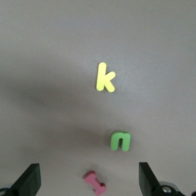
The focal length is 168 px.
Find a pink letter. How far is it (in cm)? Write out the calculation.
Location: (95, 182)
Opposite edges: (86, 172), (102, 192)
Size in pixels = sqrt((102 - 86)**2 + (192 - 172)**2) = 26 px
True size ~ 3.4 cm
Distance = focal length * true size / size in pixels = 168 * 3.4 / 26 = 22.0 cm
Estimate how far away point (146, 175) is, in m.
0.124
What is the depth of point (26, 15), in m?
0.190
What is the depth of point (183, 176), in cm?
23.4
